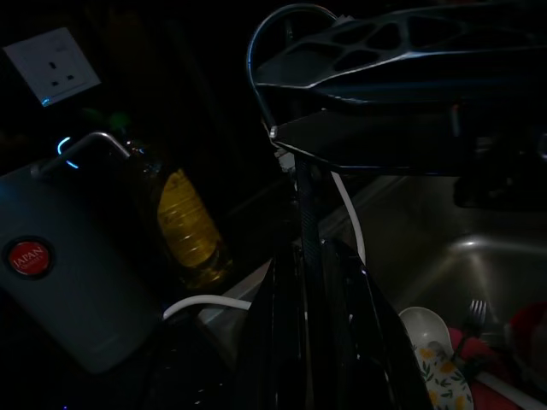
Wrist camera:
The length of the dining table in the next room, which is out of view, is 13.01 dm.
Camera-to-surface at (427,215) range? Answer: 598 mm
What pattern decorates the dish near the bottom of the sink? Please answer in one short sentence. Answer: The dish has a pattern of yellow flowers and green marks on a white background.
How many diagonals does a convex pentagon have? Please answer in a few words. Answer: Five diagonals.
Is the surface at (103,252) nearer to the camera than the surface at (188,187), or the other way round? Answer: the surface at (103,252)
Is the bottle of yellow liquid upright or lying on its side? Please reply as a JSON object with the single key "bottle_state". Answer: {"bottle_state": "upright"}
900 mm — is the surface at (479,380) closer than that to the camera? Reply YES or NO. Answer: YES
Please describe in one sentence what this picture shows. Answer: The picture shows a dimly lit kitchen sink area viewed past dark gripper parts, with a few dishes and utensils in the metal sink and a bottle of yellow liquid and a grey device with a red round badge on the left.
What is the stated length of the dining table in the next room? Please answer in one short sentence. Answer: The stated length of the dining table is 13.01 dm.
How far into the scene is the fork seen at (473,317), counting from the camera? Answer: 493 mm
